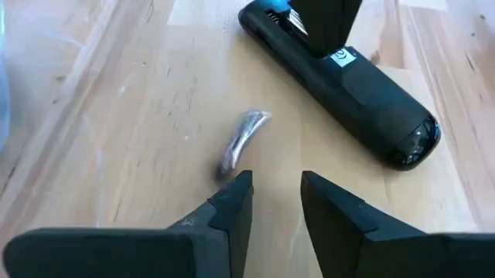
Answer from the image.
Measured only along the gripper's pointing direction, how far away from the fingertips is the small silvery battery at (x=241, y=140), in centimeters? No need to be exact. 2
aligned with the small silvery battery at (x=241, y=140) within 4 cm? Yep.
